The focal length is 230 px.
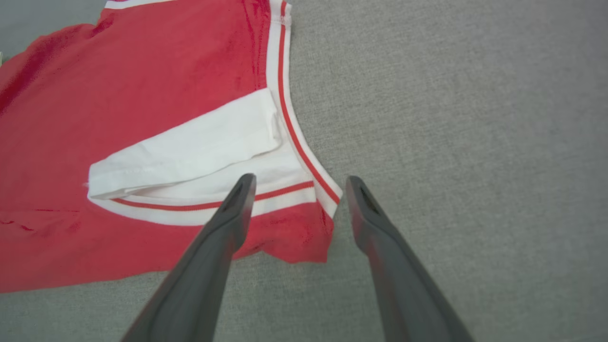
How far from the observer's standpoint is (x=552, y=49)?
0.457ft

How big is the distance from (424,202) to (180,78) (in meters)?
0.189

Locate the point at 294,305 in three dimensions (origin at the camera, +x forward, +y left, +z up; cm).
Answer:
(13.1, 0.5, -7.8)

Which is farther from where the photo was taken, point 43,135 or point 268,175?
point 43,135

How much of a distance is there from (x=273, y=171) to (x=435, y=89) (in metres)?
0.114

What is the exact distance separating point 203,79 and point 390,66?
133 millimetres

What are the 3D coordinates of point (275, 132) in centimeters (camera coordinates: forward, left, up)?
(14.4, 1.7, 2.2)

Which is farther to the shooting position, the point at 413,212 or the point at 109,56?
the point at 109,56

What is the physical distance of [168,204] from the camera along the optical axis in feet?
0.495

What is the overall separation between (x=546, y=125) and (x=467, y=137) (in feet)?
0.150

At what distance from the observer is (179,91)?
17.4cm

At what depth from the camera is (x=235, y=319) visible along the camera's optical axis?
13.5 cm

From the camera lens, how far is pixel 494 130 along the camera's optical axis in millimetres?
133

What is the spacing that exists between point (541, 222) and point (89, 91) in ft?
1.102

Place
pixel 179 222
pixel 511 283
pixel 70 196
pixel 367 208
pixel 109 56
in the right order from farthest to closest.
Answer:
pixel 109 56, pixel 70 196, pixel 179 222, pixel 511 283, pixel 367 208

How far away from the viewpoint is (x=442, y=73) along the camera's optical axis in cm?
14.6

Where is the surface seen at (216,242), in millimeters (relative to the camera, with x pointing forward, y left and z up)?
(73, 27, -24)

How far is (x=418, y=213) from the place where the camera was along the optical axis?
0.130m

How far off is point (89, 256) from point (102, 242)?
0.050 feet

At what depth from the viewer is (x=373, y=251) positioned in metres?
0.074

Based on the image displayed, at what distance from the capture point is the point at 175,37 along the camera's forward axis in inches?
7.29

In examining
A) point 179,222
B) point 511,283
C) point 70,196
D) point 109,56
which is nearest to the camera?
point 511,283

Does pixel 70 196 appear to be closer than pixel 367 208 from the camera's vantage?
No
